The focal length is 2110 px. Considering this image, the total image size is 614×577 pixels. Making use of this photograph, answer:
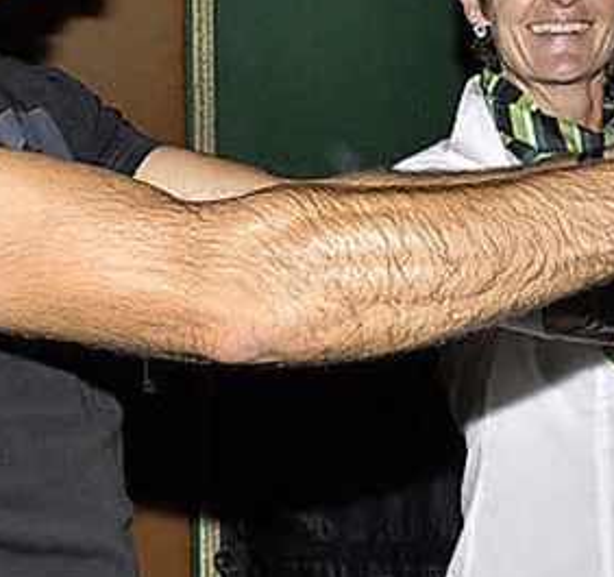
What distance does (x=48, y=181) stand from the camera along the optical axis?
4.84 ft

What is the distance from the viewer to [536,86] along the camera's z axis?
274cm

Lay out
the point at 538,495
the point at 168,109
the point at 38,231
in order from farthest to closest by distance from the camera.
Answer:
the point at 168,109 > the point at 538,495 > the point at 38,231

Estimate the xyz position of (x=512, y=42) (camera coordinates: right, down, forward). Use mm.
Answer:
(268, -321, 2734)

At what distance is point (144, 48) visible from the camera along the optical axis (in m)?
3.40

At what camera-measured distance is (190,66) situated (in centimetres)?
345

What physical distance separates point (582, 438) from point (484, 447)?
12 cm

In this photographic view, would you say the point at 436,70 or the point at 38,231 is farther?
the point at 436,70

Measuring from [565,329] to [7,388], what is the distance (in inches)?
27.7

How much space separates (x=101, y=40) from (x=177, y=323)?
195 centimetres

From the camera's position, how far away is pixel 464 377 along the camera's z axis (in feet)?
8.37

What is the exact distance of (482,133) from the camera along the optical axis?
2.68m

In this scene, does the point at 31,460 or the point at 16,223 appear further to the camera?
the point at 31,460

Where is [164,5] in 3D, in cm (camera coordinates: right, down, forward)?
(-23, -46, 341)

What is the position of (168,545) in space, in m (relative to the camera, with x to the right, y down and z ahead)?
(-0.23, 0.42, 3.49)

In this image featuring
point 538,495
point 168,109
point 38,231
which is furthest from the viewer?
point 168,109

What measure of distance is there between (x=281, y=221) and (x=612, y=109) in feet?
4.64

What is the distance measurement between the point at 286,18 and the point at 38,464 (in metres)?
1.89

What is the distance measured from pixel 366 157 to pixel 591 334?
4.66 feet

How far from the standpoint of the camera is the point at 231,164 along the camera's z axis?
216 cm

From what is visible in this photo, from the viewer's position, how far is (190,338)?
4.84 feet

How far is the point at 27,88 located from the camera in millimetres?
1969

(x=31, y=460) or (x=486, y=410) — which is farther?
(x=486, y=410)
